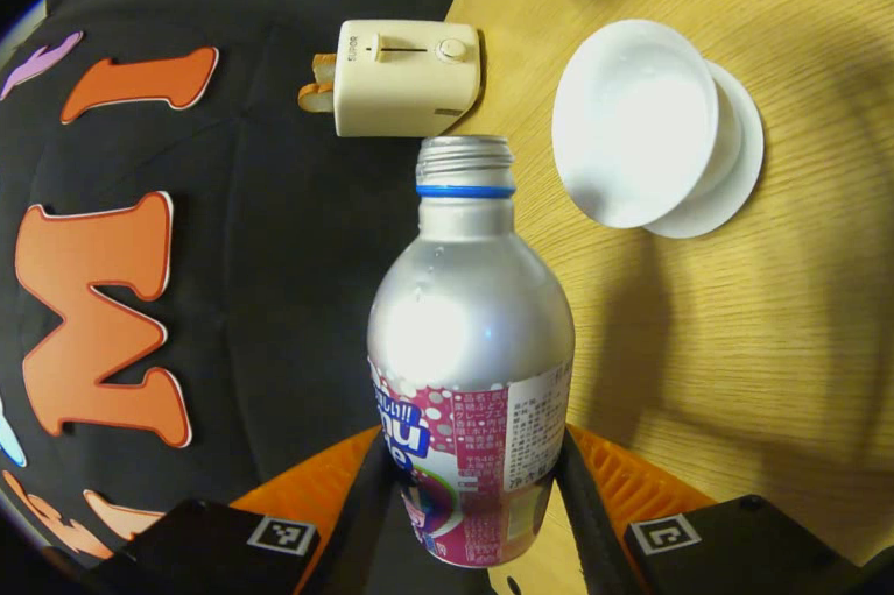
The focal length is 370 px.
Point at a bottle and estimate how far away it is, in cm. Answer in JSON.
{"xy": [469, 318], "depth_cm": 8.7}
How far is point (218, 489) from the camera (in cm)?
32.7
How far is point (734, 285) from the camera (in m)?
0.119
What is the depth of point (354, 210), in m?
0.452
